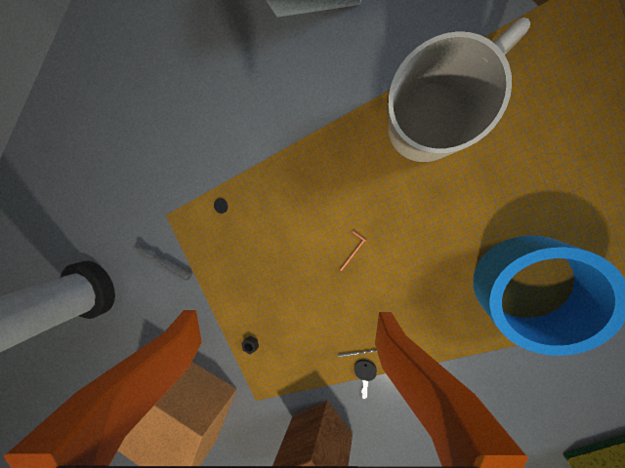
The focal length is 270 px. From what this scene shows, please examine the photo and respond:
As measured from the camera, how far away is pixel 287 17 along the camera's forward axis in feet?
0.91

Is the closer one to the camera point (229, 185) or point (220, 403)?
point (229, 185)

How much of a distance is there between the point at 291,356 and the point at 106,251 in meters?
0.32

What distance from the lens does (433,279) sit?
28.6 centimetres

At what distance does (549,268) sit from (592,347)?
7.1 centimetres

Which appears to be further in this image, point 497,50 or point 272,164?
point 272,164

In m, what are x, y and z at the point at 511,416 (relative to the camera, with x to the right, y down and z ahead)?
(0.217, 0.200, 0.291)

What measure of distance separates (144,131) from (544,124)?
1.447ft

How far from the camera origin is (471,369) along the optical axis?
0.962ft

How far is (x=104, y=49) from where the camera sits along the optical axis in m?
0.34

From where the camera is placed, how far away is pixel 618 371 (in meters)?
0.26

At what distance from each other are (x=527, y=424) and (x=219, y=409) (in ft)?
1.19

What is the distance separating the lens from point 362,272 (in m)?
0.30

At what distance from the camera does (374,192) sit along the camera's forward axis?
285 millimetres

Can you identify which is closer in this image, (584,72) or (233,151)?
(584,72)

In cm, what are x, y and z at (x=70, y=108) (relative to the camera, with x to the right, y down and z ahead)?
(-33.8, -17.6, 37.3)

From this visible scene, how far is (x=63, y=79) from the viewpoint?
1.203 feet
